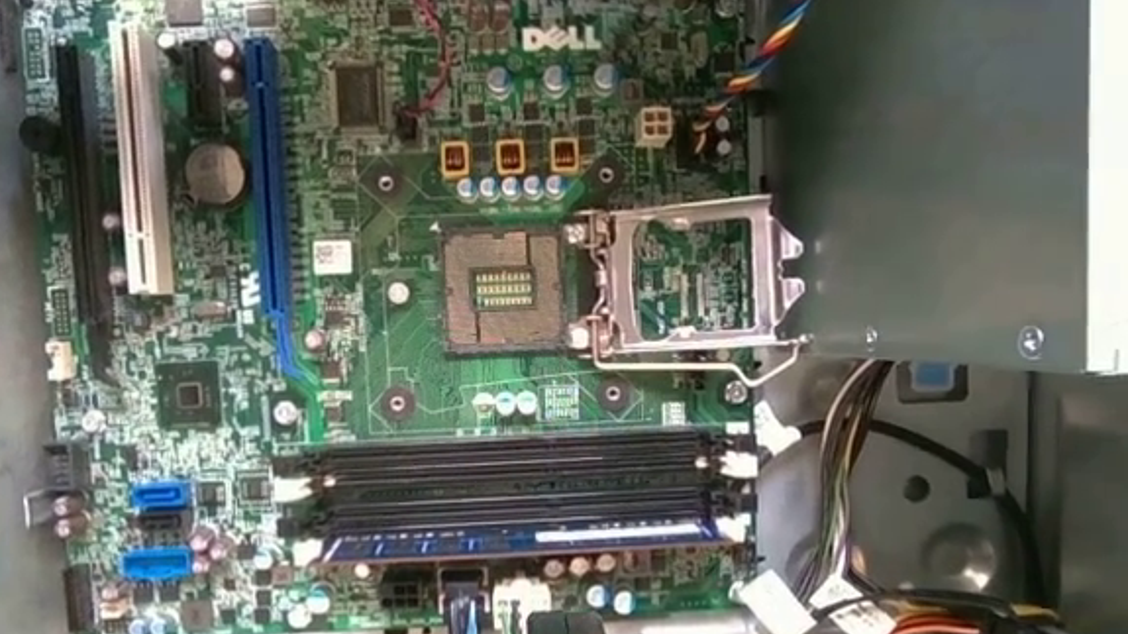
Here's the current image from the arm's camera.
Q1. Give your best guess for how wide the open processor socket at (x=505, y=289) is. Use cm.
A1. 4.0

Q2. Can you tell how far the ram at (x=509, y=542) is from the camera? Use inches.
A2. 10.0

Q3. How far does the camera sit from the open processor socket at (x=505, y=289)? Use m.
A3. 0.267

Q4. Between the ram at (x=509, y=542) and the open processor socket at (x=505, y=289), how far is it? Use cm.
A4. 8.6

